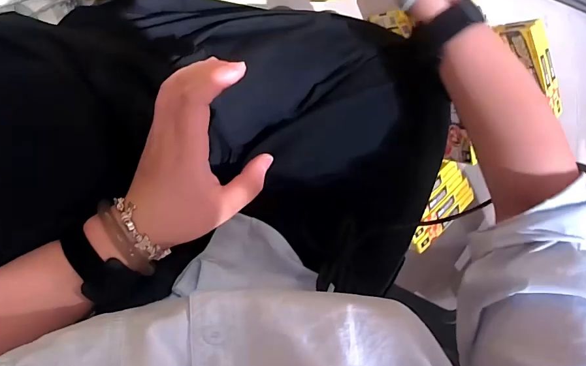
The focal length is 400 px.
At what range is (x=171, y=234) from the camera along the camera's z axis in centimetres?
25.8

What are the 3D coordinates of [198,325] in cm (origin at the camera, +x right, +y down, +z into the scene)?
(-5.0, 8.2, 21.5)

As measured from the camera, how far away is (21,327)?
0.208 metres

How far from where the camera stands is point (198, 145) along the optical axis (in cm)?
24.1

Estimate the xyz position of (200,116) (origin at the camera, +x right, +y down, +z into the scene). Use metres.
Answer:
(-0.055, -0.040, 0.232)

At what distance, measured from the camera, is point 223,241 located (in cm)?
38.7

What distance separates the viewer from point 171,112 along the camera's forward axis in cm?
24.0

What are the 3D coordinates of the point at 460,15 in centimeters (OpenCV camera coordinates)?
(13.1, -11.6, 26.1)

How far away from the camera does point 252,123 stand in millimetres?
393

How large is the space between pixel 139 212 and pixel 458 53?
0.250m

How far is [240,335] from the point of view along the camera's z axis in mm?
211

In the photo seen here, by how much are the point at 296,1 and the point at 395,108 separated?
0.276m

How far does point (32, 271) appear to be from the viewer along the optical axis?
231mm

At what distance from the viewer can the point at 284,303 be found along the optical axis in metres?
0.229
